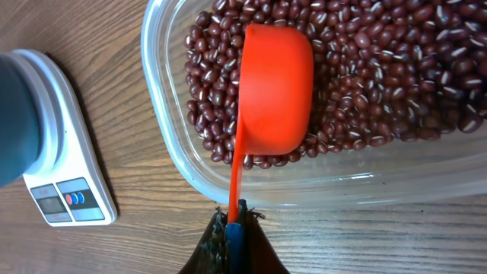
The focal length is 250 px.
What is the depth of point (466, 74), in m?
0.10
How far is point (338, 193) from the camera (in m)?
0.10
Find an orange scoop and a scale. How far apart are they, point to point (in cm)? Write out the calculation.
Orange scoop: pixel (276, 69), depth ≈ 10.2 cm
Scale: pixel (63, 178), depth ≈ 29.0 cm
Gap across the image ≈ 23.8 cm
Depth gap = 29.0 - 10.2 = 18.8 cm
Total distance = √(gap across the image² + depth gap²) = √(23.8² + 18.8²) = 30.3 cm
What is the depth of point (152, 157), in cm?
24.5
